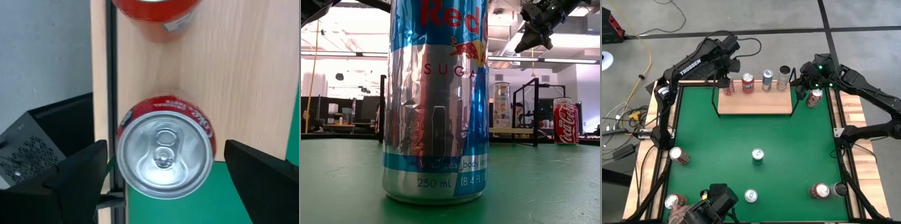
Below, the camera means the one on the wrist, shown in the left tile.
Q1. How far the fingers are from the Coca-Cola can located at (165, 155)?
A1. 4 millimeters

